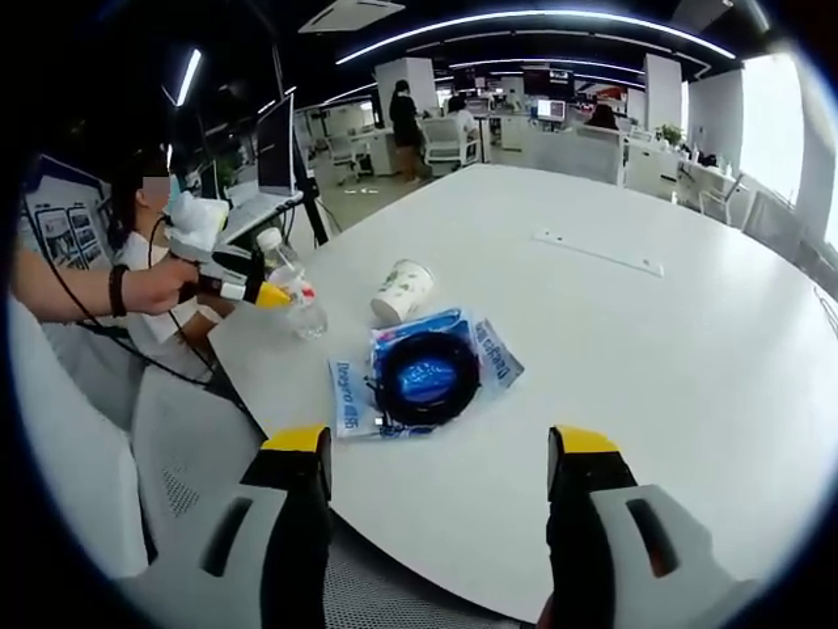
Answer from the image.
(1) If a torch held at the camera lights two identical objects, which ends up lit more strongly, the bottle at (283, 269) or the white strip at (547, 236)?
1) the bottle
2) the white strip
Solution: 1) the bottle
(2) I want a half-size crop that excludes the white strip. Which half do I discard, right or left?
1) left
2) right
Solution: 2) right
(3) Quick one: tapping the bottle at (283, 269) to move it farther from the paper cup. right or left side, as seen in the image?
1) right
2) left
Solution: 1) right
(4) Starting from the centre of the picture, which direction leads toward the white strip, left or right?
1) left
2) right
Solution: 2) right
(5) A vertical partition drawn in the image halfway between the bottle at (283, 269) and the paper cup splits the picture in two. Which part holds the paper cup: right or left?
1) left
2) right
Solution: 2) right
